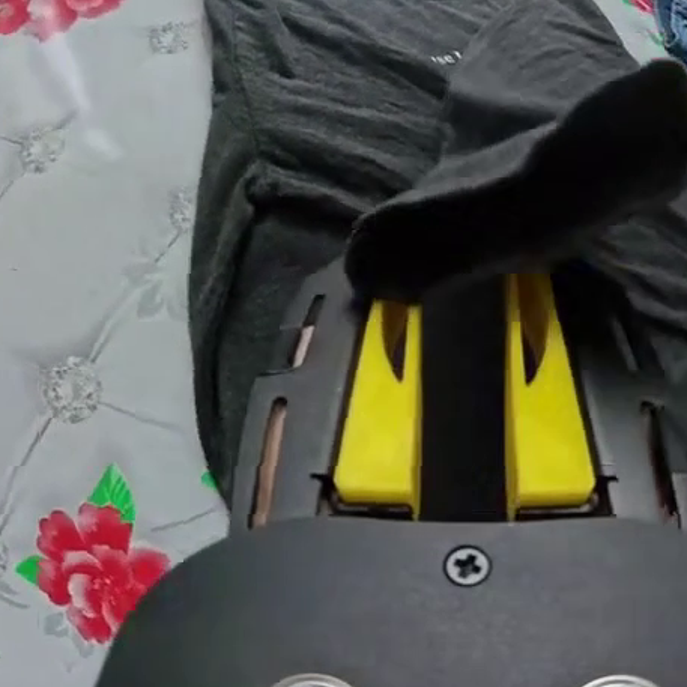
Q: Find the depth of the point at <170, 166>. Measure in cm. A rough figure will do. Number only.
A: 23
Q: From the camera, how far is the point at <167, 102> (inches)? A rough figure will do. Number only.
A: 9
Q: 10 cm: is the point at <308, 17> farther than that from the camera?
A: yep
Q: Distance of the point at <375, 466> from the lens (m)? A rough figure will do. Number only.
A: 0.07
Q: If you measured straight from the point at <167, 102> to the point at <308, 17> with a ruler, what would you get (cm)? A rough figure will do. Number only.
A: 12
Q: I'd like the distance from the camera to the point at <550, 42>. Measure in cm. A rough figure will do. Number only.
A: 29
